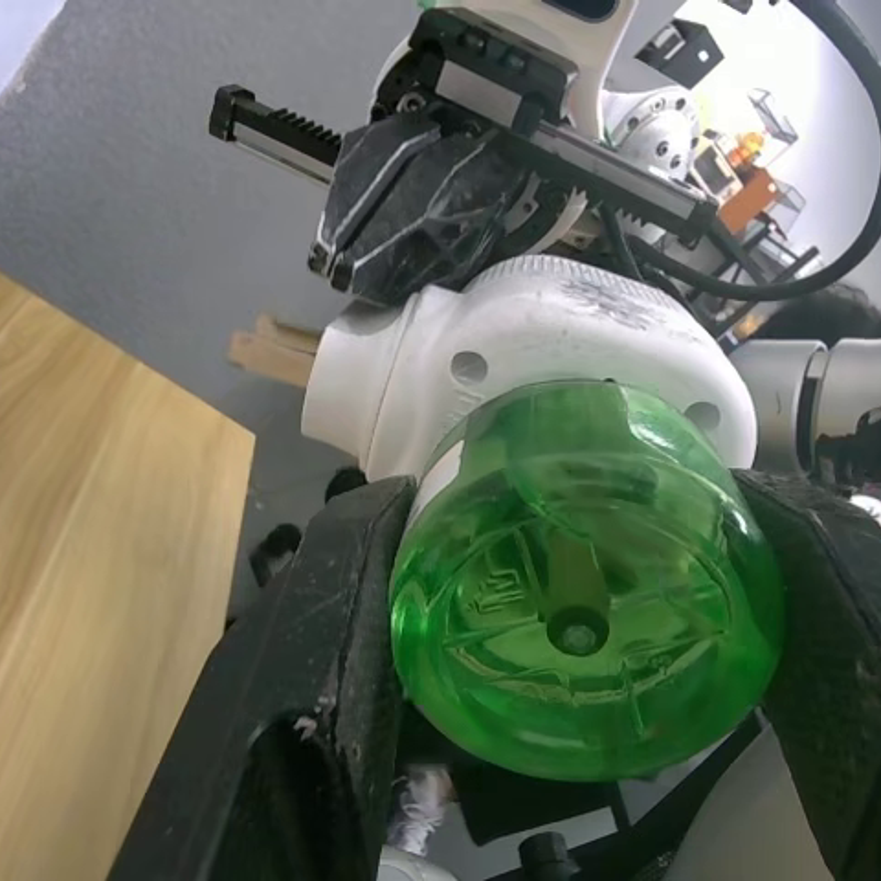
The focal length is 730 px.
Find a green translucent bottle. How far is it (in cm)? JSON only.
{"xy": [586, 588], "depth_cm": 7.7}
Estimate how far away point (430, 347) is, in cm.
10.8
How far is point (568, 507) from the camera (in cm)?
7.5
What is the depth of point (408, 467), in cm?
11.4
